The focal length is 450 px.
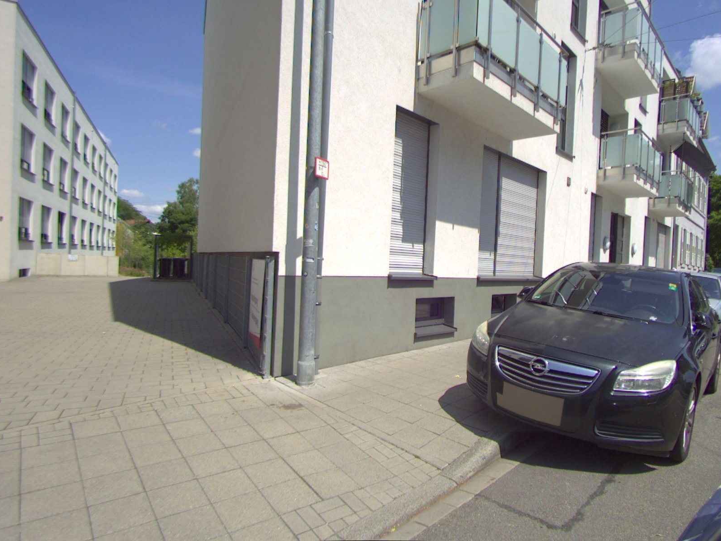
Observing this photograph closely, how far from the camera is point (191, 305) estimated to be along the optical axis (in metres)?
11.9

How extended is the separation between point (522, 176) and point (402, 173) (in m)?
4.10

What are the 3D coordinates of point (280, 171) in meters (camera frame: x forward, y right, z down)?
(4.99, -0.89, -1.06)

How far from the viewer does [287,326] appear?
16.8 ft

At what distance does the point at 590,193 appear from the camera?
12.1 meters

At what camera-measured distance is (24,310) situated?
10.2 meters

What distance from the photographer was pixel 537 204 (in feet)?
33.3

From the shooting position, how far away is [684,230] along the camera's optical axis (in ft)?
74.8

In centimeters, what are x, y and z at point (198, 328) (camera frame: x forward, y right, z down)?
(810, -290, 100)

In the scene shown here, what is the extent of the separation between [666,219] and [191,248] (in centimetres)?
2197

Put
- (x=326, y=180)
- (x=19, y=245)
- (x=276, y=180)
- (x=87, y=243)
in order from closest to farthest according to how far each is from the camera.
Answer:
(x=276, y=180)
(x=326, y=180)
(x=19, y=245)
(x=87, y=243)

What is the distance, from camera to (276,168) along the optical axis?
191 inches

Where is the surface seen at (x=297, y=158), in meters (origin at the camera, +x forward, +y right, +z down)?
(5.13, -0.72, -1.24)

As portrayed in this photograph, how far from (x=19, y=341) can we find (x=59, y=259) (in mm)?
18757

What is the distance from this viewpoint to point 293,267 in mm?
5160

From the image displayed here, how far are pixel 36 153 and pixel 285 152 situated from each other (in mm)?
22444

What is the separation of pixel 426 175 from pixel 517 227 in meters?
3.27

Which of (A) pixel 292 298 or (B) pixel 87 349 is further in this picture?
(B) pixel 87 349

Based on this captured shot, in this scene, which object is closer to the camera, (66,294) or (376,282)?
(376,282)

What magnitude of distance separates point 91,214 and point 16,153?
1951 centimetres

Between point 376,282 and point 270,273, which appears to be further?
point 376,282

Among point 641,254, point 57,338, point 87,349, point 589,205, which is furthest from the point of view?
point 641,254

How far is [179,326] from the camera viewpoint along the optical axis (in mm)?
8367
